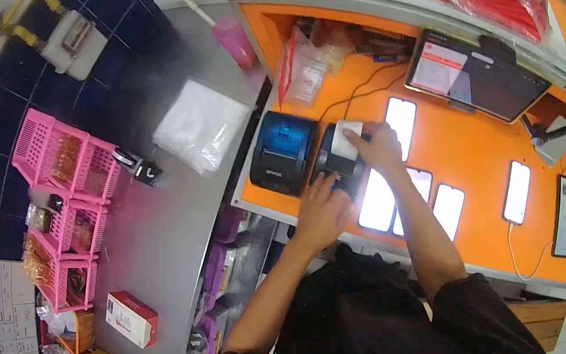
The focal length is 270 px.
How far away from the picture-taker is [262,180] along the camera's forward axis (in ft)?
1.99

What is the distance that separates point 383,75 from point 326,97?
0.18 metres

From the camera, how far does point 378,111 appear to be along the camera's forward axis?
651 millimetres

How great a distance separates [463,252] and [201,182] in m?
0.69

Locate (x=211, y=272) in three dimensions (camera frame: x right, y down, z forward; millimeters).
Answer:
(-317, 418, 1091)

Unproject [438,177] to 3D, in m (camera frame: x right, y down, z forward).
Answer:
(0.378, 0.002, 0.568)

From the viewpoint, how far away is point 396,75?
2.133ft

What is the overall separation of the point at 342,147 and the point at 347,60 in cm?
28.5

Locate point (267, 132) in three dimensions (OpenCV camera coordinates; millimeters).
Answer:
(-36, -99, 593)

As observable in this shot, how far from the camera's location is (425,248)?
36.3cm

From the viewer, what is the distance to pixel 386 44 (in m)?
0.64

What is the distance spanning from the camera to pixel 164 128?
72.0 centimetres

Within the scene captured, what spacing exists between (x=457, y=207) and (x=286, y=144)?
44.3cm

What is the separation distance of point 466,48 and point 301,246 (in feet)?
1.38

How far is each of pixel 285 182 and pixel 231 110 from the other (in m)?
0.25

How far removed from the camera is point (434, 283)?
13.45 inches

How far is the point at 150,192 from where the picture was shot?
714 millimetres

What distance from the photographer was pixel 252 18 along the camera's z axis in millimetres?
437
